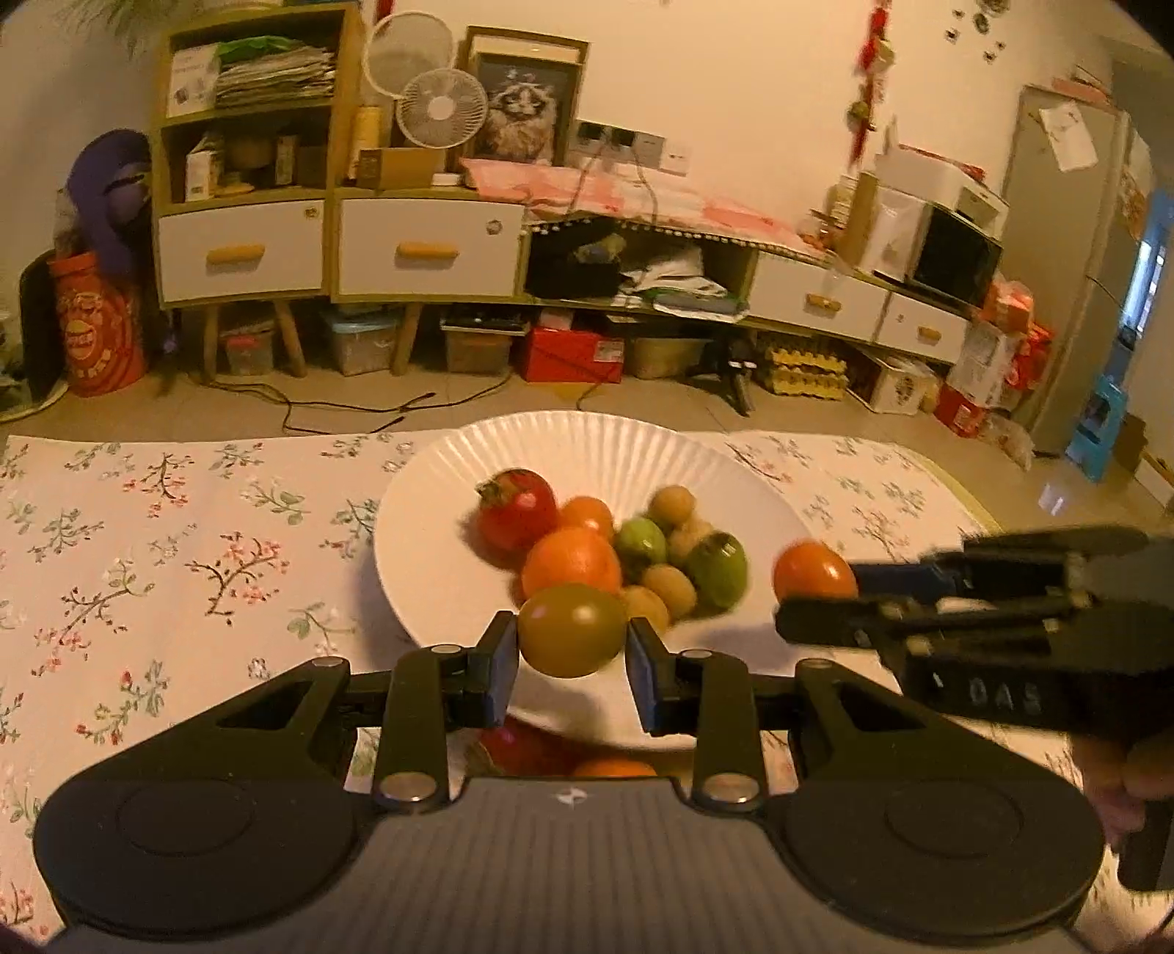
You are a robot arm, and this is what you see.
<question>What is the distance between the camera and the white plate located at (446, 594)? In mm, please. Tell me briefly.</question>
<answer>The depth of the white plate located at (446, 594) is 211 mm.</answer>
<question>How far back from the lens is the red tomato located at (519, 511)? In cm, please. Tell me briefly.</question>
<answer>The camera sees the red tomato located at (519, 511) at a depth of 23.4 cm.</answer>
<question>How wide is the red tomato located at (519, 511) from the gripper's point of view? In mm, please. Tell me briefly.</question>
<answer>To grasp the red tomato located at (519, 511), the gripper must open about 35 mm.</answer>
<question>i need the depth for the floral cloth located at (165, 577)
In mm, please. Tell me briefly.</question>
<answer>The distance from the camera to the floral cloth located at (165, 577) is 214 mm.</answer>
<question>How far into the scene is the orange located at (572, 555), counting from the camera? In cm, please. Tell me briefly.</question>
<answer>The camera is separated from the orange located at (572, 555) by 22.3 cm.</answer>
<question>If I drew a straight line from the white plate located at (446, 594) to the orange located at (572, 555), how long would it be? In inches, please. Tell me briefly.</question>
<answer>Straight-line distance, the white plate located at (446, 594) to the orange located at (572, 555): 2.1 in.</answer>
